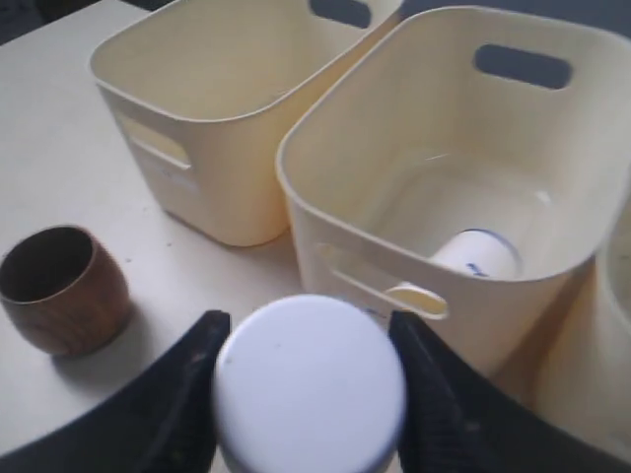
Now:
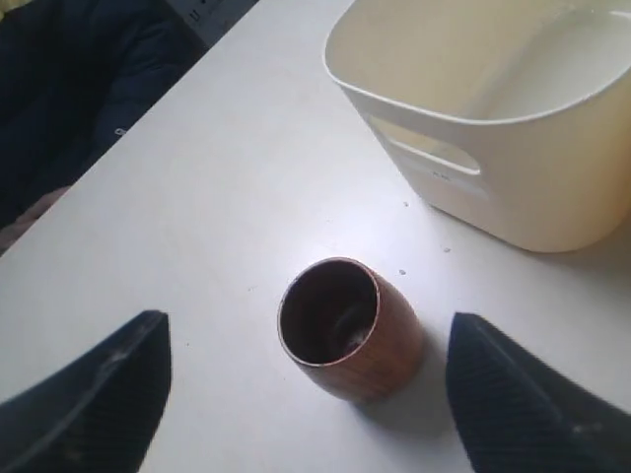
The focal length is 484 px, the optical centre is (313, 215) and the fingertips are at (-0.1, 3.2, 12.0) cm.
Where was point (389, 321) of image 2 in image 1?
[100, 272]
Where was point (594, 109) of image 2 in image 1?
[256, 127]
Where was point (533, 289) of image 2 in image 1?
[225, 272]
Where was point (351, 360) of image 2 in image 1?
[55, 299]
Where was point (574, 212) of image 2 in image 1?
[251, 209]
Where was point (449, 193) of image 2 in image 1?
[174, 193]
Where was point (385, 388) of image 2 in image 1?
[86, 334]
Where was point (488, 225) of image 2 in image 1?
[200, 221]
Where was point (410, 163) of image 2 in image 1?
[147, 163]
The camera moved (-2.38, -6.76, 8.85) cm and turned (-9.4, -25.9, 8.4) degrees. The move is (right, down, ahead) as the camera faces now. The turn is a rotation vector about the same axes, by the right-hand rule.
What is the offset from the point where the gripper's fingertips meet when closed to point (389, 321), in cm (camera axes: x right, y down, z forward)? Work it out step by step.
Same point in image 1: (100, 272)
Lens distortion: small
With the camera's turn undone = (100, 272) rotated by (9.4, 25.9, -8.4) degrees = (335, 202)
Shift in y = 202 - 321 = -119 px
Pixels from centre = 202 - 215 = -13 px
Depth = (focal length * move down - pixels from centre * move ahead) / shift = (484 * (-6.76) - (-13) * 8.85) / (-119) = (-3271.84 - (-115.05)) / (-119) = -3156.79 / (-119) = 26.5 cm
Right of the camera = (x - centre x) * depth / focal length = (389 - 313) * 26.5 / 484 = 4.2 cm
Down from the camera = (y - centre y) * depth / focal length = (321 - 215) * 26.5 / 484 = 5.8 cm
Offset = (right, down, depth) - fingertips = (4.2, 5.8, 26.5) - (-0.1, 3.2, 12.0) = (4.3, 2.6, 14.5) cm
Would closing now pinch that exact spot? no
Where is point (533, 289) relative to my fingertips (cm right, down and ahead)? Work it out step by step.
Same point in image 1: (225, 272)
Lens distortion: small
With the camera's turn undone = (225, 272) rotated by (9.4, 25.9, -8.4) degrees = (451, 188)
Shift in y = 188 - 289 = -101 px
Pixels from centre = 188 - 215 = -27 px
Depth = (focal length * move down - pixels from centre * move ahead) / shift = (484 * (-6.76) - (-27) * 8.85) / (-101) = (-3271.84 - (-238.95)) / (-101) = -3032.89 / (-101) = 30.0 cm
Right of the camera ≈ 13.5 cm
Down from the camera ≈ 4.5 cm
Offset = (right, down, depth) - fingertips = (13.5, 4.5, 30.0) - (-0.1, 3.2, 12.0) = (13.6, 1.3, 18.0) cm
Would closing now pinch that exact spot? no
